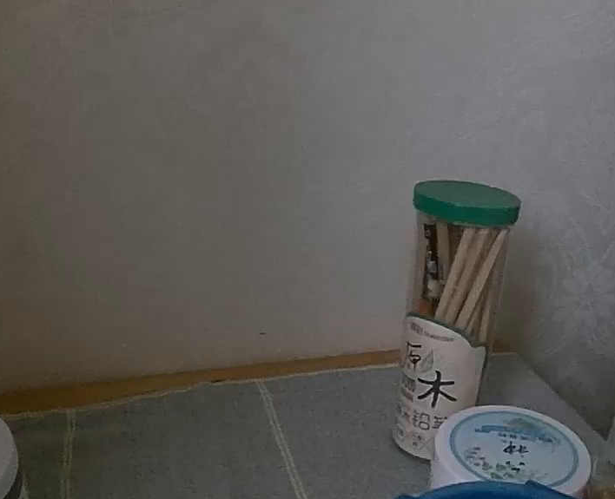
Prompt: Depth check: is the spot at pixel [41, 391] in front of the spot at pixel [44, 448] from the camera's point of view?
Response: No.

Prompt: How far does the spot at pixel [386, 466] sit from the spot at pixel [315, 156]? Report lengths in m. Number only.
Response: 0.232

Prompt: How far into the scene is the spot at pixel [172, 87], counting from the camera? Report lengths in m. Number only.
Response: 0.441

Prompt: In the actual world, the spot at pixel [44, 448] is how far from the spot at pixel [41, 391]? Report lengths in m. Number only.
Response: 0.075

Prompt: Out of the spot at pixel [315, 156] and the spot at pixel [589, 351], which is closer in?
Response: spot at pixel [315, 156]

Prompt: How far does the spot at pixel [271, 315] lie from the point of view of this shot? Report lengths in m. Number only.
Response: 0.521

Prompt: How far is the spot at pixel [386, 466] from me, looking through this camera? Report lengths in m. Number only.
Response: 0.411

